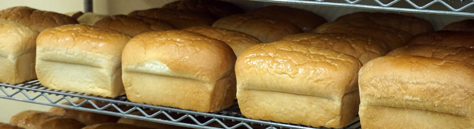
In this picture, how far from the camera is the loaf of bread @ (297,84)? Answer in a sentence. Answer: The range from the camera to the loaf of bread @ (297,84) is 0.956 m.
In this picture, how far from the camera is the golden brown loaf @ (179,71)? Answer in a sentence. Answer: The range from the camera to the golden brown loaf @ (179,71) is 1.028 m.
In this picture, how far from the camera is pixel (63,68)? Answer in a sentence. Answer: The range from the camera to pixel (63,68) is 1.135 m.
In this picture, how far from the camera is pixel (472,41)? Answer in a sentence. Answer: The range from the camera to pixel (472,41) is 1.089 m.
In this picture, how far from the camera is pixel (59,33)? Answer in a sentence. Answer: The range from the camera to pixel (59,33) is 1.125 m.
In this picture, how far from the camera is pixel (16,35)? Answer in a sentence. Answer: The range from the camera to pixel (16,35) is 1.163 m.
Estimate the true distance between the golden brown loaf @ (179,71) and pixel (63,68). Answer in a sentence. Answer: Going straight from the golden brown loaf @ (179,71) to pixel (63,68) covers 0.236 m.
